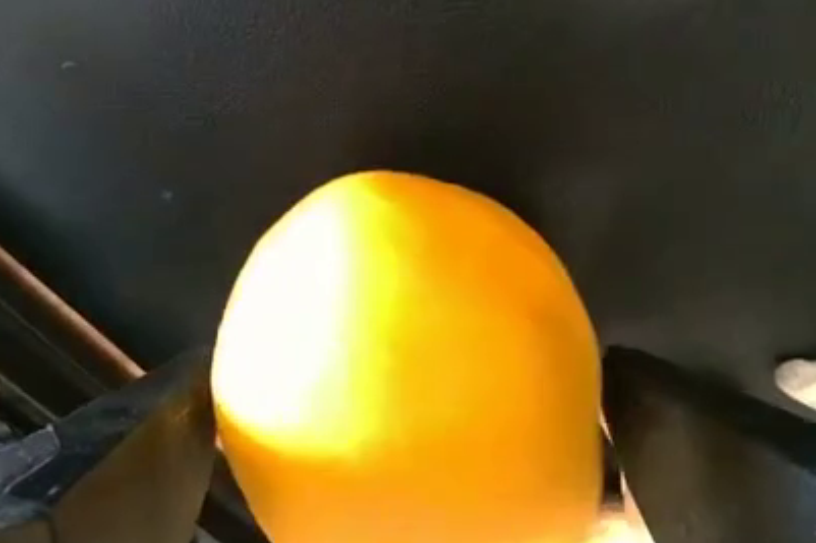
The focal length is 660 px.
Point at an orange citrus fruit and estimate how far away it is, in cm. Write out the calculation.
Pixel: (403, 385)
Opposite edges: (214, 397), (601, 392)
Span in the image = √((601 - 214)² + (397 - 392)²) = 387 px
Physical span ≈ 5.5 cm
Depth = focal length × physical span / span in the image = 660 × 5.5 / 387 = 9.4 cm
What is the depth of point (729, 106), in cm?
10.0
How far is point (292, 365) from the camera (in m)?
0.088
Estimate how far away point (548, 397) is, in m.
0.089
